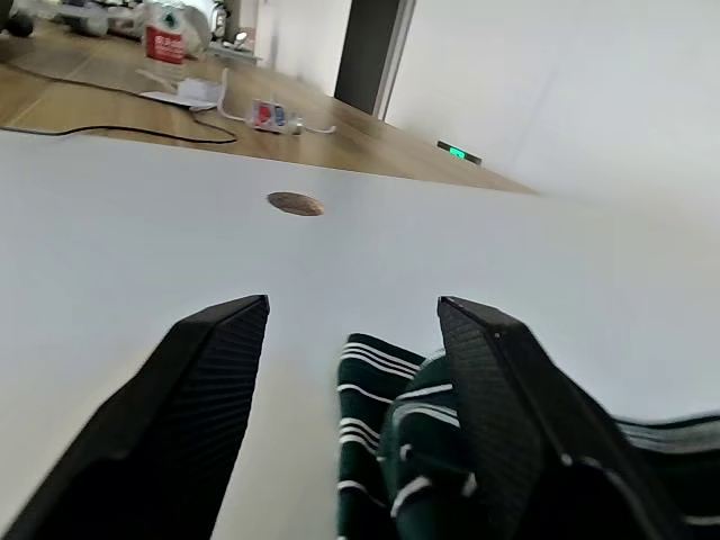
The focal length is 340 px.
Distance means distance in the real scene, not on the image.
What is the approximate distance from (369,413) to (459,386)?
0.192 feet

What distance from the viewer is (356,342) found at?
0.537ft

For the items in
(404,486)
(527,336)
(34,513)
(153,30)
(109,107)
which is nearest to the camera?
(34,513)

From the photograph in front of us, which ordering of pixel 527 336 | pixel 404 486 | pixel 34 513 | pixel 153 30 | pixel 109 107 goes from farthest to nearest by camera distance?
pixel 153 30 > pixel 109 107 > pixel 404 486 > pixel 527 336 > pixel 34 513

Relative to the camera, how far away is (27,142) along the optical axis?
0.247 metres

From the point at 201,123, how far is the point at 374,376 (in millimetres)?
424

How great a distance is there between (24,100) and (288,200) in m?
0.291

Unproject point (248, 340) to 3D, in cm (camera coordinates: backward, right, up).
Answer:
(-8.5, -2.8, -1.3)

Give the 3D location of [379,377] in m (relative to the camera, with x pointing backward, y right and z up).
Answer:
(-0.148, 0.008, -0.039)

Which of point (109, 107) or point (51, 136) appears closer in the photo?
point (51, 136)

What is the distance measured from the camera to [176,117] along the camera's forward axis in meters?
0.412

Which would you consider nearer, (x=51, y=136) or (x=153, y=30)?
(x=51, y=136)

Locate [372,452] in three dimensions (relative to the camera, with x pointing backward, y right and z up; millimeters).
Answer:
(-119, 4, -57)

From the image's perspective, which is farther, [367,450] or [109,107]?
[109,107]

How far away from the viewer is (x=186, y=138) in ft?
1.199

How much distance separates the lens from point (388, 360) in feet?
0.520

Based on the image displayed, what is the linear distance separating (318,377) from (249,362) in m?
0.061

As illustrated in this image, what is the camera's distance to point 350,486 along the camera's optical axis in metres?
0.109

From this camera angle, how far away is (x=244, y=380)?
82 mm

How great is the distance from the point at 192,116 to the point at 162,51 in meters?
0.313

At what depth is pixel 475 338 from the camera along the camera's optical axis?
7.4 centimetres

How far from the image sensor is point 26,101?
12.77 inches

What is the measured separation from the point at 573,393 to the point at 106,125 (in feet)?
1.417
